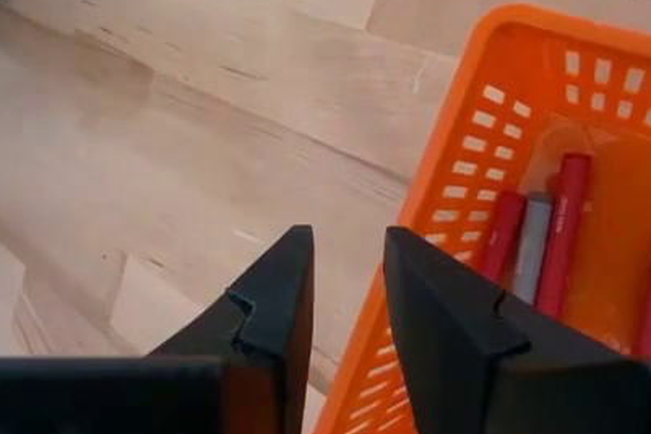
am i left of the crayon bin at pixel <601, 234>
Return a boolean.
=> True
Robot self-check: advance 4 in in gripper direction; still short of the crayon bin at pixel <601, 234>? Return a boolean.
=> False
